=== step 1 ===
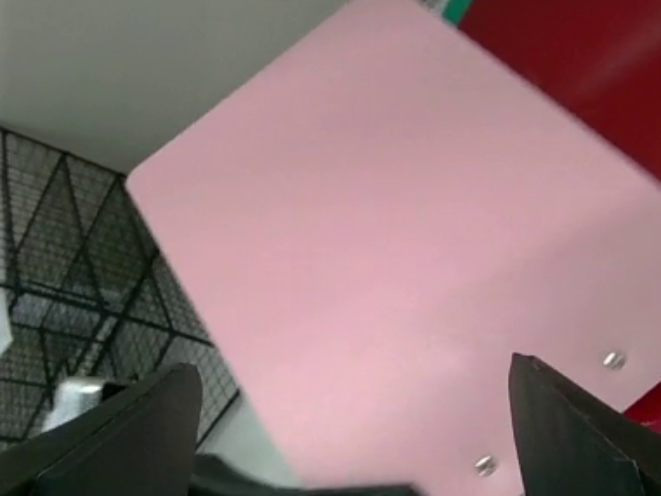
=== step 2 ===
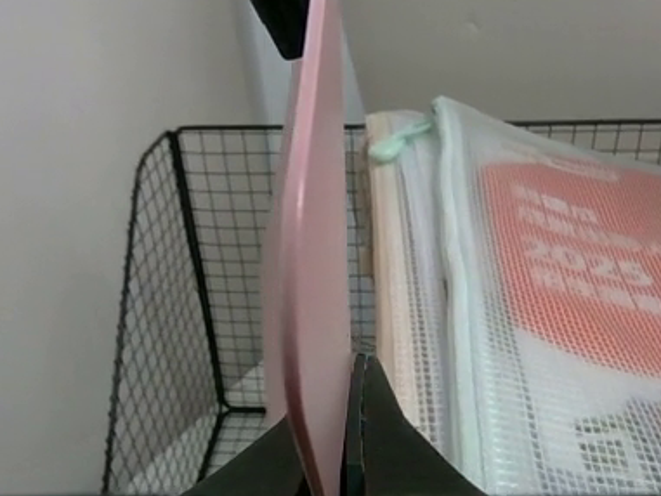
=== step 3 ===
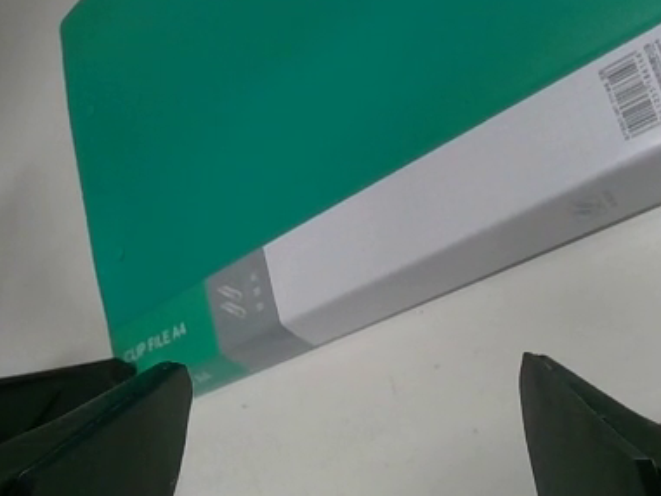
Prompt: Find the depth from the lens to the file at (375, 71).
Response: 268 mm

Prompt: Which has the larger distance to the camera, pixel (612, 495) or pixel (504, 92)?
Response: Pixel (504, 92)

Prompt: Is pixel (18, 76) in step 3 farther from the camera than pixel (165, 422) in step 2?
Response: No

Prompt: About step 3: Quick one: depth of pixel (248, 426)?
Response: 333 mm

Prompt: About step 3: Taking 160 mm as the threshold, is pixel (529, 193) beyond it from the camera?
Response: Yes

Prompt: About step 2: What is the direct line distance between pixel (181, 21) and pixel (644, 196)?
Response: 369 mm

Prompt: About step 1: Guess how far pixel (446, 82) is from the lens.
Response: 389 mm

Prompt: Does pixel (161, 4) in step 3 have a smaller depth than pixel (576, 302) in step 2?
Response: No

